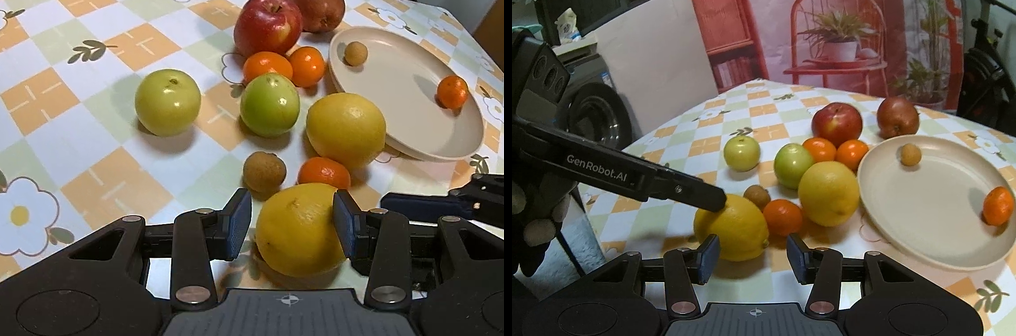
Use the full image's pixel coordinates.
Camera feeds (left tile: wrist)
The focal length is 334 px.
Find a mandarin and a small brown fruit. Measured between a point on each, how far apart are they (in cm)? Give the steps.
Mandarin: pixel (323, 173), depth ≈ 21.7 cm
Small brown fruit: pixel (264, 172), depth ≈ 21.1 cm
Offset across the image ≈ 3.8 cm
Depth offset = 21.7 − 21.1 = 0.6 cm
Total distance = √(offset across the image² + depth offset²) = √(3.8² + 0.6²) = 3.8 cm
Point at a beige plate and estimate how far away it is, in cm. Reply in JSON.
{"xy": [408, 112], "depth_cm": 33.8}
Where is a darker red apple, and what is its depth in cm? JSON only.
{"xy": [319, 5], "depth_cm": 34.8}
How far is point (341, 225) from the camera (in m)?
0.129
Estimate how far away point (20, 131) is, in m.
0.183
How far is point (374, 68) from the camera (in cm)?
36.9
